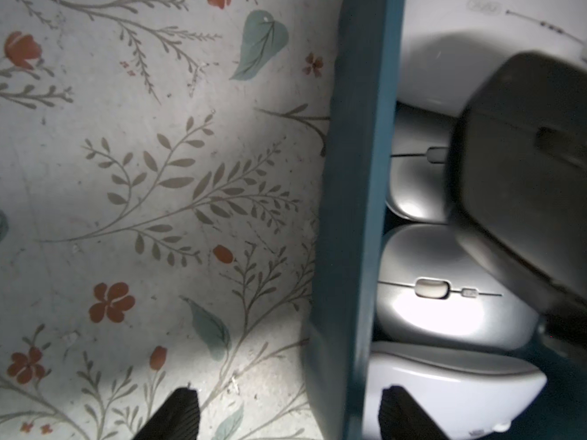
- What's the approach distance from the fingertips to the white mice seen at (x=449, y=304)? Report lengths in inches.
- 2 inches
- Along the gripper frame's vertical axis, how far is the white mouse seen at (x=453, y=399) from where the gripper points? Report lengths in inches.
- down: 1 inch
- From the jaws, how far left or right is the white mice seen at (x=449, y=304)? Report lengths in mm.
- right: 75 millimeters
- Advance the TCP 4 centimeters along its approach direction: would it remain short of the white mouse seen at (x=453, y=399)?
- no
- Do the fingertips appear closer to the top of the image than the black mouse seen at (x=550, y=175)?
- no
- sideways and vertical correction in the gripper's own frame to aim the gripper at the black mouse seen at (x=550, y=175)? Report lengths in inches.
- right: 3 inches; up: 3 inches
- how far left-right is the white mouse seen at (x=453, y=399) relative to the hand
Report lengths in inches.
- right: 3 inches
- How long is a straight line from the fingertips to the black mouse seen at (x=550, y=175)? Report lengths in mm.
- 94 millimeters
